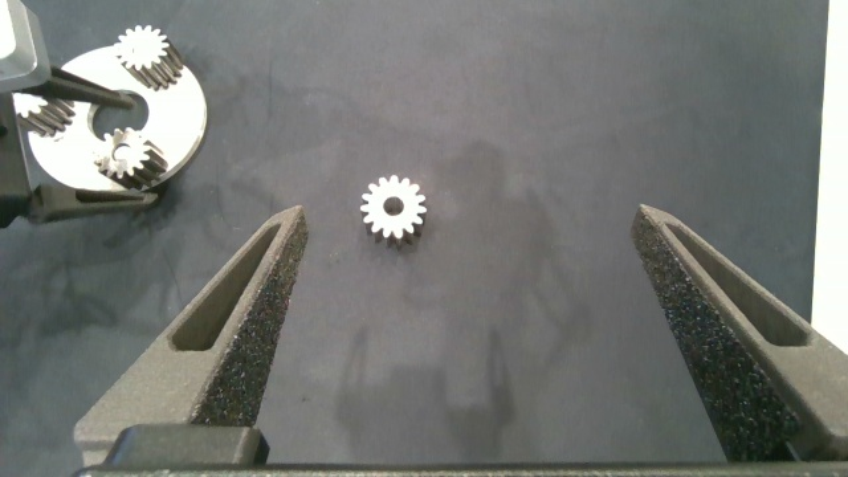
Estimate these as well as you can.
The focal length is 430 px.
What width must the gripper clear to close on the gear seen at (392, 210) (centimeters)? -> 4.6 cm.
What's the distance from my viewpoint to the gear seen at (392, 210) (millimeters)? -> 345 mm.
